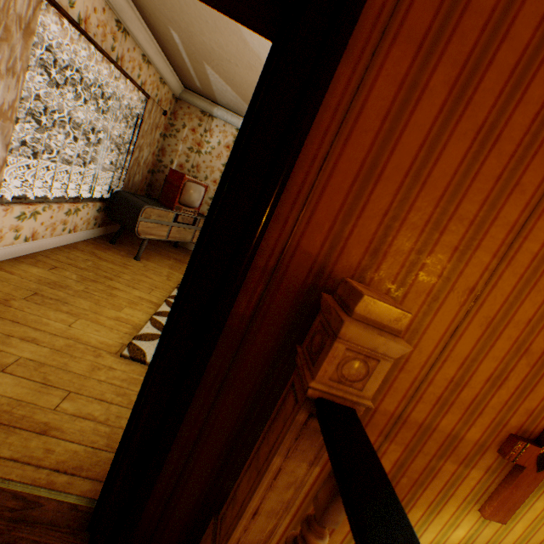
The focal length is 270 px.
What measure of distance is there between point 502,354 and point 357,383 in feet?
2.72

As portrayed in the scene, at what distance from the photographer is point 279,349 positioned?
1103 mm

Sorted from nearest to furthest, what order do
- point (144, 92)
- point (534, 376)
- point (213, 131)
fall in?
point (534, 376)
point (144, 92)
point (213, 131)

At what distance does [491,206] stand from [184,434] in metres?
1.54

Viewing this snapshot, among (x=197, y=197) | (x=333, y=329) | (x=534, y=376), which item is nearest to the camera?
(x=333, y=329)

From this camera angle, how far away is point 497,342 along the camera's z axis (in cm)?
117

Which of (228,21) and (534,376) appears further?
(228,21)

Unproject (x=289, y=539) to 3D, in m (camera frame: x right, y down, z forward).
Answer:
(0.05, 0.73, 0.74)

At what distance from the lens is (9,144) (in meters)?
2.40

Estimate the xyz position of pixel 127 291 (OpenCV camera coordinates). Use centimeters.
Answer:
(-186, 26, 350)

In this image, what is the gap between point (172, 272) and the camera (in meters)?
4.77

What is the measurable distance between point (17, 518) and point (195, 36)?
4.51 meters

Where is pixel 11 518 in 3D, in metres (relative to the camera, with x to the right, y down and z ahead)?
(-1.17, 1.11, 1.22)

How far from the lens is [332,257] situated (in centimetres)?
102

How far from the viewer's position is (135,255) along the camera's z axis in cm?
478

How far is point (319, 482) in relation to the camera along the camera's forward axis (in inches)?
51.4

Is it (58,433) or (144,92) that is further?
(144,92)

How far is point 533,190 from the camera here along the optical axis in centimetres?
101

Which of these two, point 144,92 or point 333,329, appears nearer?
point 333,329

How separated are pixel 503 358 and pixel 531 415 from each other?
15.2 inches

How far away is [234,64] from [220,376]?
4.04 m

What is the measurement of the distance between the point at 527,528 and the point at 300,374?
5.92ft

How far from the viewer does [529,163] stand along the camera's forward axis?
98cm
